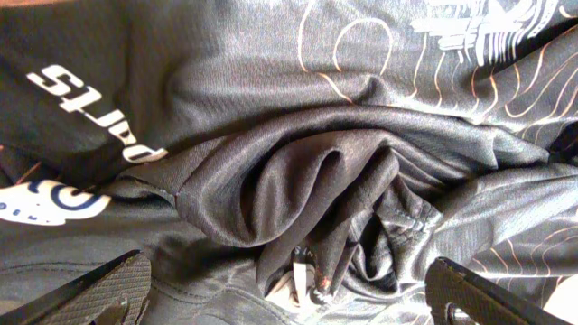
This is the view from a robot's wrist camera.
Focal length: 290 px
1. Could you work out how far sideways the hand has to go to line up with the fabric near 344,129? [mm]
Right 20 mm
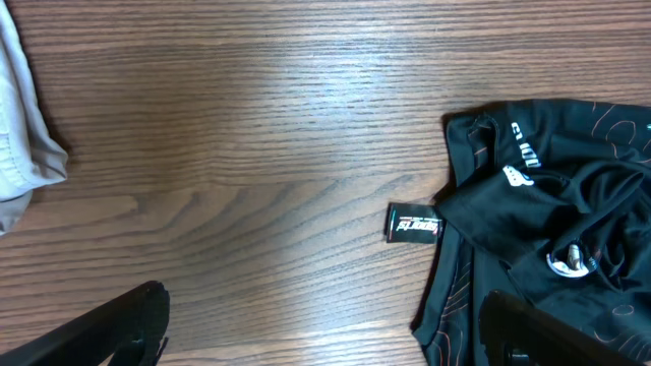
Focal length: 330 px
2. Could you work out how far sideways the hand has to go to line up with the black fabric near 550,157? [mm]
Right 163 mm
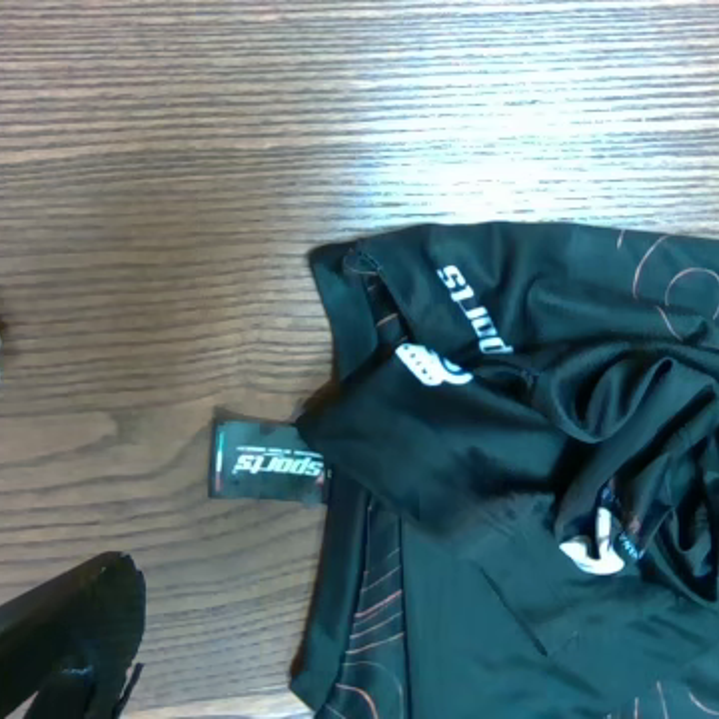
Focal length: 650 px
3. Could you work out how far sideways the hand has to go to line up with the small dark tag near 266,468? [mm]
Left 70 mm
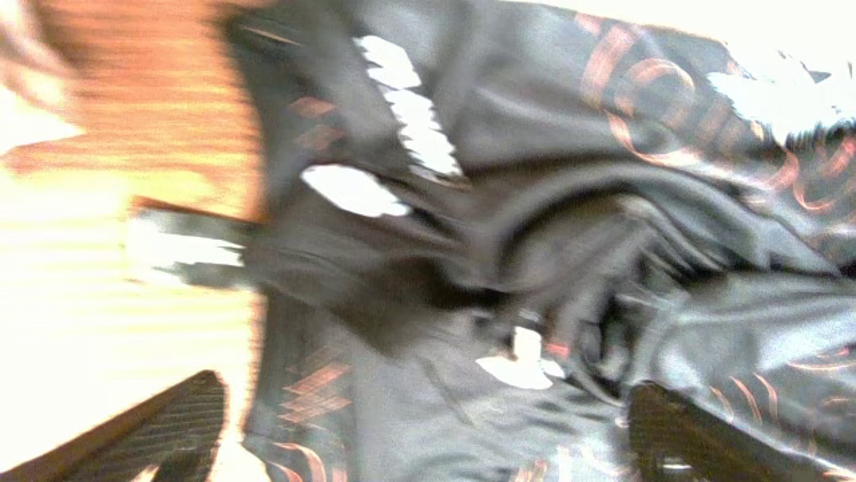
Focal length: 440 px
4. Could you work out how far sideways the hand has to go to line up with the fabric near 590,206? [mm]
Right 65 mm
